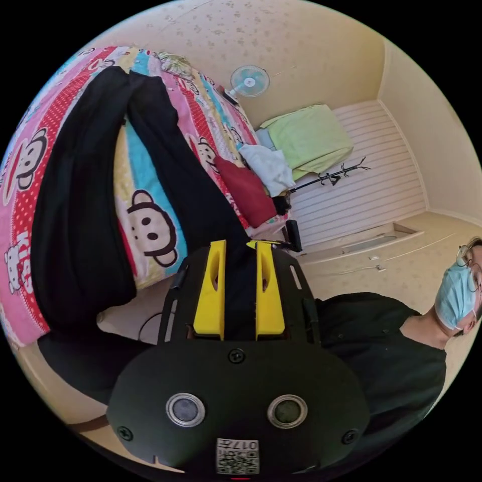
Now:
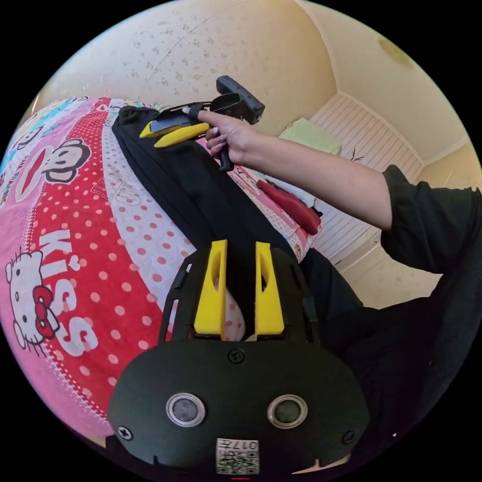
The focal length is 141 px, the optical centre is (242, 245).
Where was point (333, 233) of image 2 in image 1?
[309, 225]
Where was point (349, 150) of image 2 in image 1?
[359, 156]
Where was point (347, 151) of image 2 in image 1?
[357, 156]
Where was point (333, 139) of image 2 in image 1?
[347, 138]
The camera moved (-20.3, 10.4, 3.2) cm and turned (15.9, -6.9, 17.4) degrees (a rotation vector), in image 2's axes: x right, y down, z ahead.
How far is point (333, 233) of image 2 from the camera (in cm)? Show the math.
In image 1: (309, 225)
Lens distortion: too large to triangulate
Depth by eye ≈ 210.1 cm
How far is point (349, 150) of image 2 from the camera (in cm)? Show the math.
In image 1: (359, 156)
Lens distortion: too large to triangulate
Depth by eye ≈ 151.7 cm
